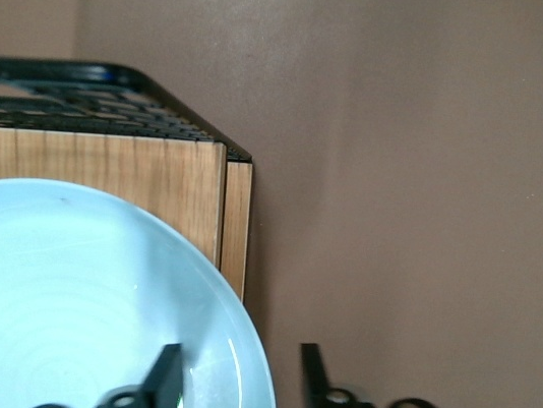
Q1. Depth to point <414, 334>, please. Use metres.
A1. 0.324 metres

Q2. Depth to point <155, 241>, please. Use metres.
A2. 0.156 metres

Q3. Depth to point <17, 233>, please. Use metres.
A3. 0.156 metres

